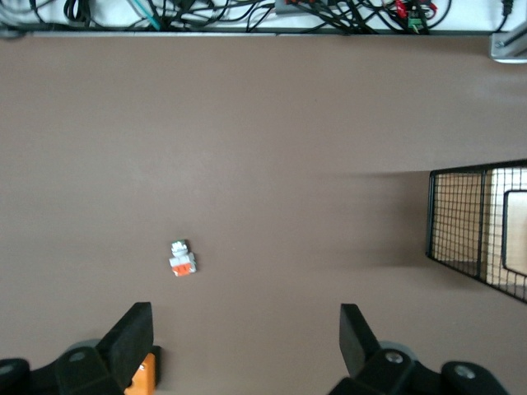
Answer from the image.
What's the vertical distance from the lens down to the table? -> About 592 millimeters.
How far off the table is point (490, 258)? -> About 161 millimeters.
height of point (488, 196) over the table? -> About 152 millimeters.
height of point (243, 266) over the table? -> About 0 millimeters.
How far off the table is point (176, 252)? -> About 24 millimeters.
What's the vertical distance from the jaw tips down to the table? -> About 432 millimeters.
